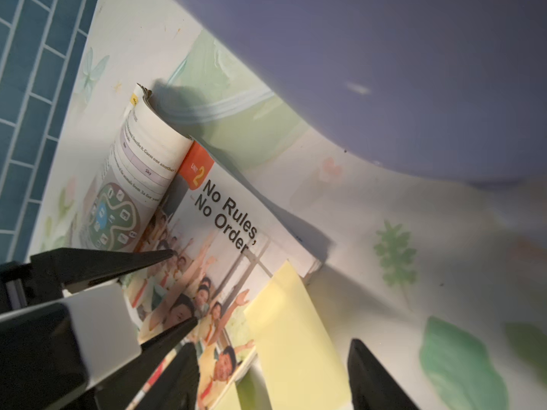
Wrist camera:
Query: If the robot exchanged the positions of the page located at (126, 192) and the yellow sticky note located at (306, 379), would the yellow sticky note located at (306, 379) appear on the left or right of the page located at (126, 192)?
Result: left
Query: Would choosing the page located at (126, 192) be an error if the request was for whichever of the page located at (126, 192) and the yellow sticky note located at (306, 379) is further left in the image?
Result: no
